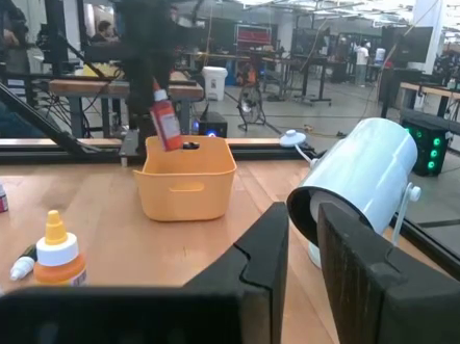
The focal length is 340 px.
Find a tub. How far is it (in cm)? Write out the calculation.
Location: (186, 177)
Opposite edges: (136, 180), (234, 176)
Size in the image = √((234 − 136)² + (180 − 176)²) = 98 px
Actual size ≈ 13.0 cm
Depth = focal length × actual size ÷ size in the image = 340 × 13.0 ÷ 98 = 45.1 cm
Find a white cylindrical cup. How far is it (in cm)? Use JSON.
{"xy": [359, 182], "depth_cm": 34.6}
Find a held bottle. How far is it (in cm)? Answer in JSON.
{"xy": [164, 120], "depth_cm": 52.3}
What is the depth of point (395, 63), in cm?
323.1
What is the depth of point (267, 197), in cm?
57.9
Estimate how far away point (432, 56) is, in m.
3.157
